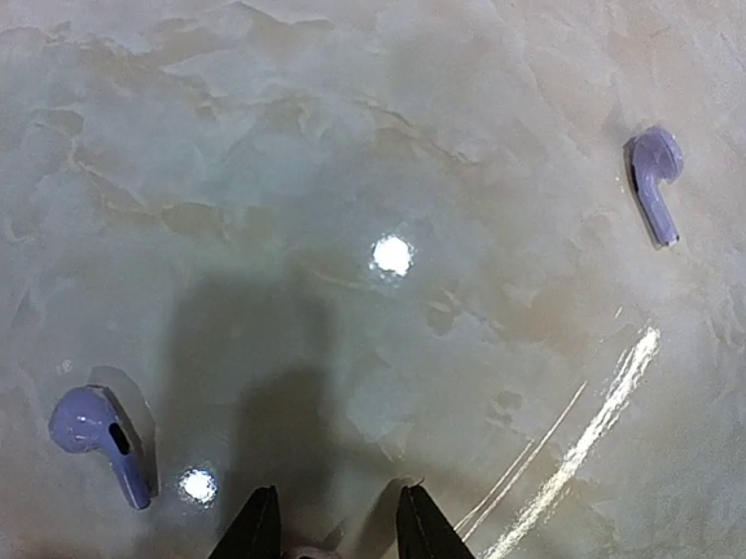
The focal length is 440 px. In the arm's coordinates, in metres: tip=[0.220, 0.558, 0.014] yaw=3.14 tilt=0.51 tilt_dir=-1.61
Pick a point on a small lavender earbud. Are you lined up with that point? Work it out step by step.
Small lavender earbud: pixel (655, 149)
Spot straight below the gripper: (338, 503)
Offset right in the picture ≈ 0.086 m
Offset up in the picture ≈ 0.085 m
Picture right, in the arm's axes = (cos(yaw), sin(yaw)) = (cos(3.14), sin(3.14)) = (-1.000, 0.002)
Picture up, in the arm's axes = (-sin(yaw), cos(yaw)) = (-0.002, -1.000)
Move = offset right × picture right + offset up × picture up = 0.086 × (-1.000, 0.002) + 0.085 × (-0.002, -1.000) = (-0.086, -0.085) m
New position = tip + move = (0.220, 0.558) + (-0.086, -0.085) = (0.134, 0.473) m
Length of the move = √((-0.086)² + (-0.085)²) = 0.121 m
Lined up (within 0.02 m)? 0.121 ≥ 0.02, so no
